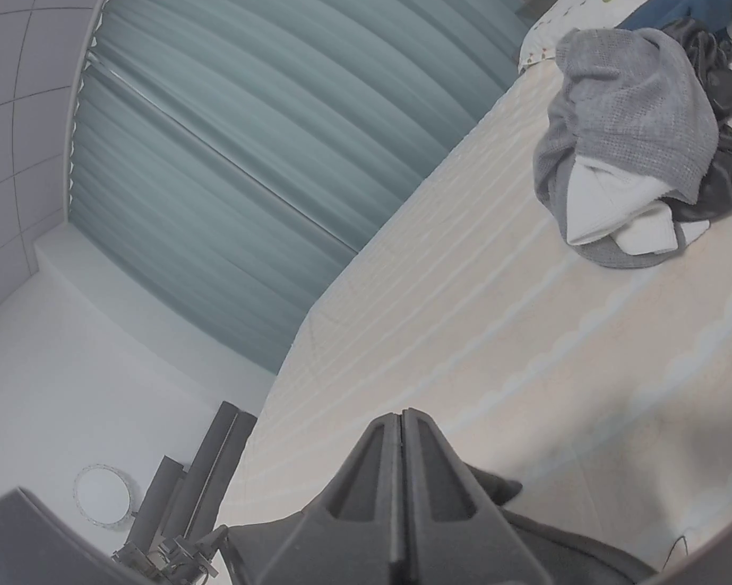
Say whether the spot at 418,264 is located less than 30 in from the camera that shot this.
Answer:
Yes
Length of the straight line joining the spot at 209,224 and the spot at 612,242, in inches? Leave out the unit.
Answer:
79
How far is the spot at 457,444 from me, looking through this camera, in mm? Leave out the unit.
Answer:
230
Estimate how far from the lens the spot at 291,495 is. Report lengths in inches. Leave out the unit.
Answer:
17
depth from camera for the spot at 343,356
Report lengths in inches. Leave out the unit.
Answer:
25
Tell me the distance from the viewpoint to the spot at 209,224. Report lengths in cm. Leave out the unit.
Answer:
170
